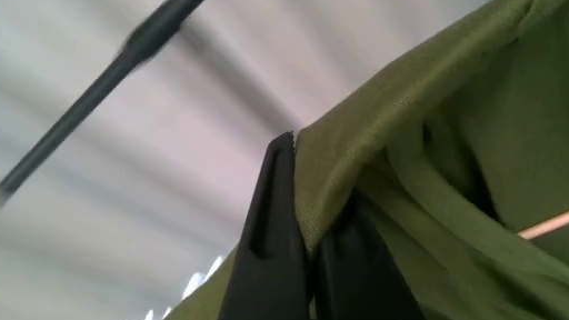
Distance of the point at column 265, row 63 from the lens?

1.205 meters

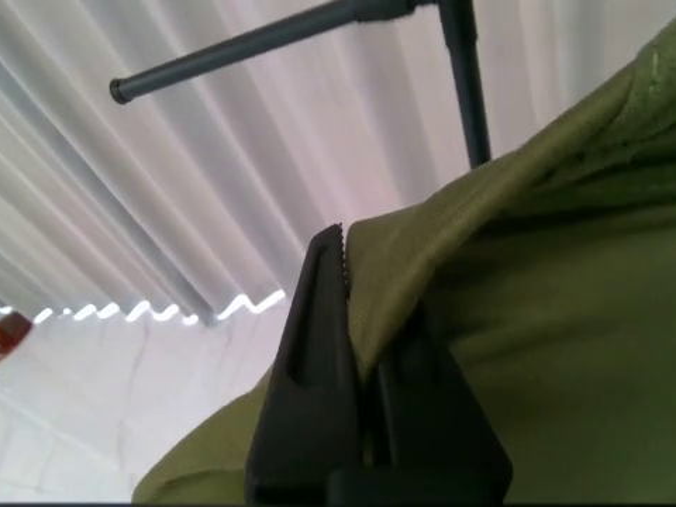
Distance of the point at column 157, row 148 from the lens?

1.365 meters

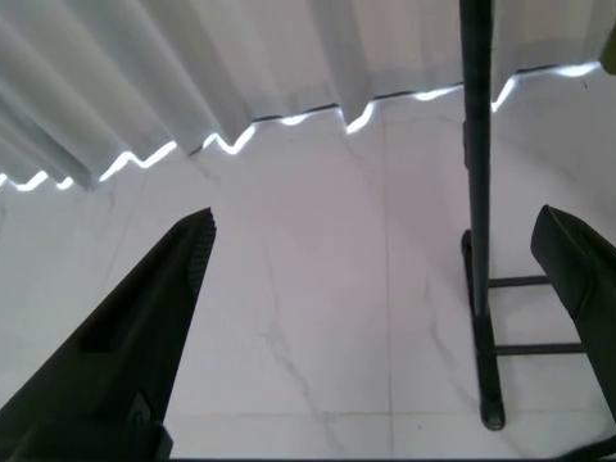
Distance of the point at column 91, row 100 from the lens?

1.283 meters

